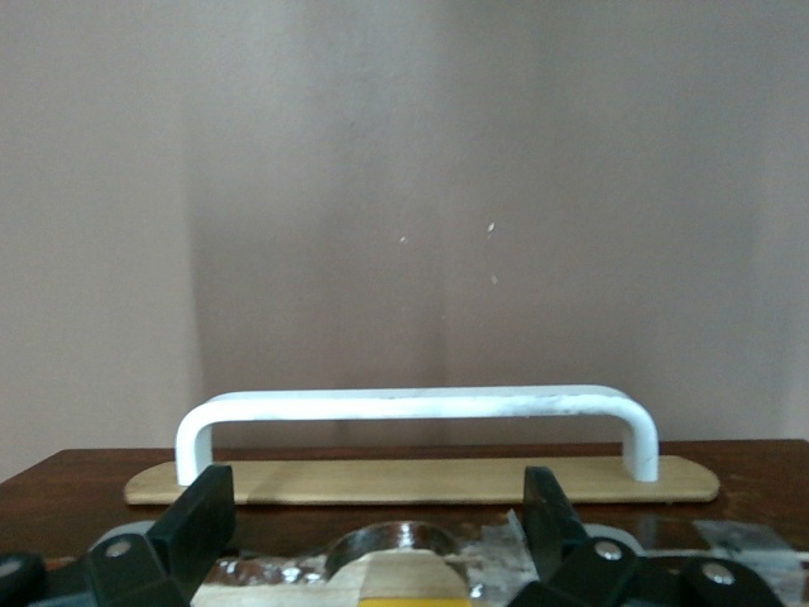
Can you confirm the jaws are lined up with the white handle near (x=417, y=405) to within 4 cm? Yes.
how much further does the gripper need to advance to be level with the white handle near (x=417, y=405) 4.4 cm.
